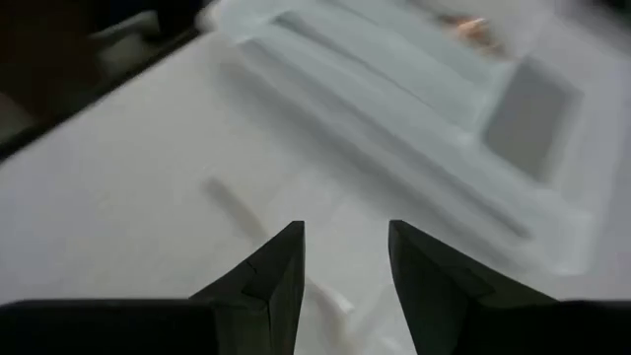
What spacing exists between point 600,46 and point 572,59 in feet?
0.091

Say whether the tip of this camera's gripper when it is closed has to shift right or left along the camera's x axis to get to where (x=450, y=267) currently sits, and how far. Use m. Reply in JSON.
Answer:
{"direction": "right", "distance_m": 0.020}

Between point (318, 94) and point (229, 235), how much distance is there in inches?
6.53

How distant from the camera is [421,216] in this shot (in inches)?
11.70

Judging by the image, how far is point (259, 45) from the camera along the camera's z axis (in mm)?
336

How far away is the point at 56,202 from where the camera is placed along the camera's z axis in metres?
0.243

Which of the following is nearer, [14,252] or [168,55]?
[14,252]

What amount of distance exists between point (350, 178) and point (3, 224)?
271 mm

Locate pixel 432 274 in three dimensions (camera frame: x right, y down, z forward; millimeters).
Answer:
(27, 22, 73)

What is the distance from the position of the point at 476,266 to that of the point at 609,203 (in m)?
0.390

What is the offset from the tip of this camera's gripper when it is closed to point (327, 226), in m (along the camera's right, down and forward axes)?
(0.000, 0.022, 0.167)

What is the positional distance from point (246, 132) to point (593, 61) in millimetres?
421

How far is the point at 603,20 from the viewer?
483mm

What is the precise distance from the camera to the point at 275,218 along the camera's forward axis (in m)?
0.270

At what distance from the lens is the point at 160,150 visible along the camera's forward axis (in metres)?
0.274

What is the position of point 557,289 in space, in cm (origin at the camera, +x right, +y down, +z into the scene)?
(22.5, 10.2, 29.3)

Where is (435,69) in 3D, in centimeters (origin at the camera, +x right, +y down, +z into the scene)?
(13.3, -12.2, 35.3)

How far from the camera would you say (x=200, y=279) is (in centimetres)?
24.1

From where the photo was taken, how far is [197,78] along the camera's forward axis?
312 mm

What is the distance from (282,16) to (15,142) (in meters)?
0.276

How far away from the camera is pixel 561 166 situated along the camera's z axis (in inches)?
13.69

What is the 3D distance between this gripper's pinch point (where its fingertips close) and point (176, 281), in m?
0.181

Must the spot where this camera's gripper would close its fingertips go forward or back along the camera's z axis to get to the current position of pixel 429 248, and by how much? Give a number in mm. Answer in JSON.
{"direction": "back", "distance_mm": 25}

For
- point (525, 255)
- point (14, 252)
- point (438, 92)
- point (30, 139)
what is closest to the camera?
point (14, 252)

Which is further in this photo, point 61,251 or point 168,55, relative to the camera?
point 168,55

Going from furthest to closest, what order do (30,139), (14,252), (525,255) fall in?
(525,255) → (30,139) → (14,252)
